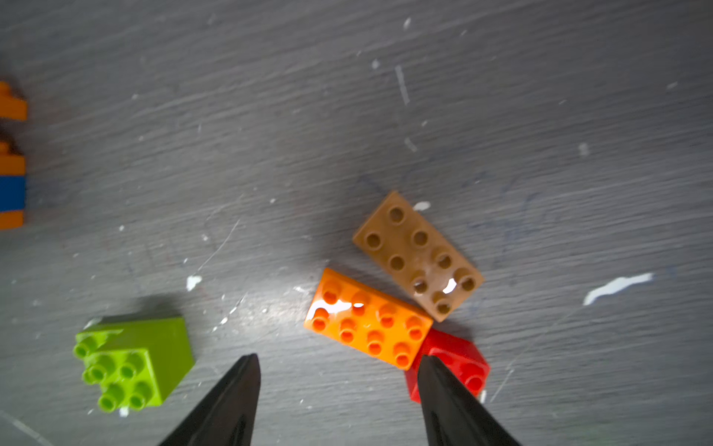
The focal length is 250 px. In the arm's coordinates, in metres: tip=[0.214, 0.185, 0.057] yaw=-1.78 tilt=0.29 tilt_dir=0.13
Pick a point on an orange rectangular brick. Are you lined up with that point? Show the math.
Orange rectangular brick: pixel (355, 314)
Where the gripper would land: (354, 315)
Error right in the image ≈ 0.000 m
Error up in the image ≈ 0.001 m
Image right, in the arm's axes = (cos(yaw), sin(yaw)) = (cos(-1.78), sin(-1.78)) = (-0.208, -0.978)
Image up, in the arm's axes = (-sin(yaw), cos(yaw)) = (0.978, -0.208)
Move = error right × image right + error up × image up = 0.000 × (-0.208, -0.978) + 0.001 × (0.978, -0.208) = (0.001, 0.000) m
Target = tip + move = (0.214, 0.185) + (0.001, 0.000) = (0.215, 0.185) m
Length of the move = √(0.001² + 0.000²) = 0.001 m
Lined up (within 0.02 m)? 0.001 < 0.02, so yes
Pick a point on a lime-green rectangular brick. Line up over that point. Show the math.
Lime-green rectangular brick: pixel (137, 358)
Where the gripper would land: (354, 315)
Error right in the image ≈ -0.108 m
Error up in the image ≈ -0.019 m
Image right, in the arm's axes = (cos(yaw), sin(yaw)) = (cos(-1.78), sin(-1.78)) = (-0.208, -0.978)
Image up, in the arm's axes = (-sin(yaw), cos(yaw)) = (0.978, -0.208)
Move = error right × image right + error up × image up = -0.108 × (-0.208, -0.978) + (-0.019) × (0.978, -0.208) = (0.004, 0.110) m
Target = tip + move = (0.214, 0.185) + (0.004, 0.110) = (0.218, 0.295) m
Length of the move = √(0.004² + 0.110²) = 0.110 m
Lined up before moving (within 0.02 m)? 0.110 ≥ 0.02, so no
